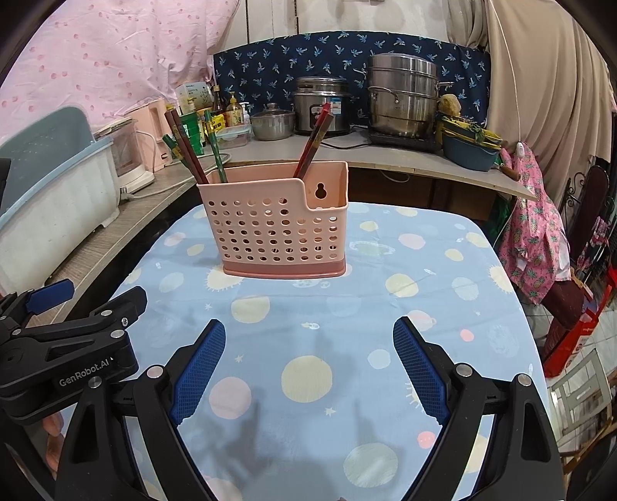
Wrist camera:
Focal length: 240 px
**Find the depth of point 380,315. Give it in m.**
0.28 meters.

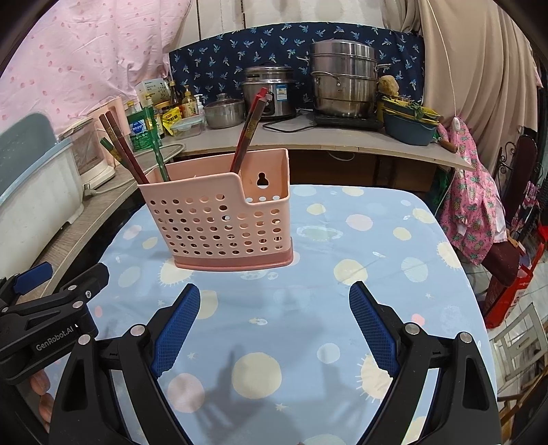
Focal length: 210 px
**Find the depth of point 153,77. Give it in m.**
0.83 meters.

